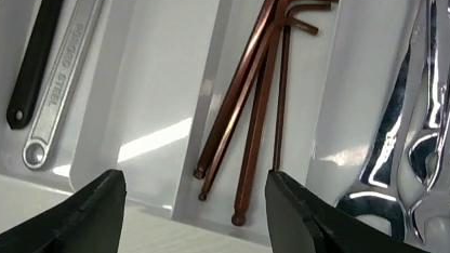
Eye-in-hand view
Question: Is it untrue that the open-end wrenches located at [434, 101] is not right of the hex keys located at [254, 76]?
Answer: Yes

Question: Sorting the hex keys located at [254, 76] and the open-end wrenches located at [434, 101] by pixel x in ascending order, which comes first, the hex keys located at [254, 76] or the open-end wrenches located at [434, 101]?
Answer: The hex keys

